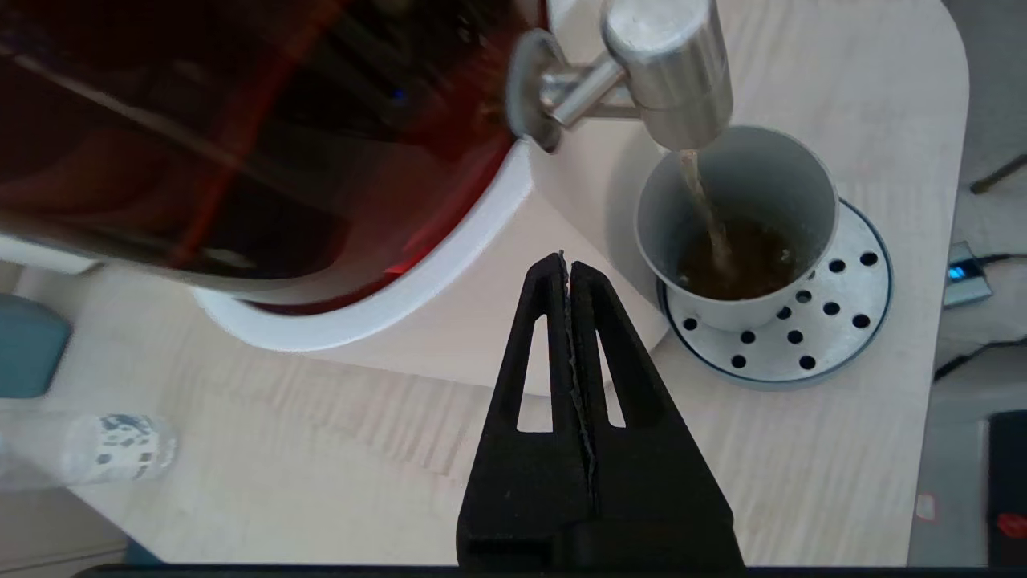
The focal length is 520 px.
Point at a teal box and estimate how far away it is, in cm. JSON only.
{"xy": [29, 345], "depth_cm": 71.6}
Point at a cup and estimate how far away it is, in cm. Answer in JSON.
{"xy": [771, 172], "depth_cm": 22.7}
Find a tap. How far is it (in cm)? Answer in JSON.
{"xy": [667, 72], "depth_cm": 12.7}
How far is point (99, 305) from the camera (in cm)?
72.4
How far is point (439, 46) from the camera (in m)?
0.137
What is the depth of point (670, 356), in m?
0.354
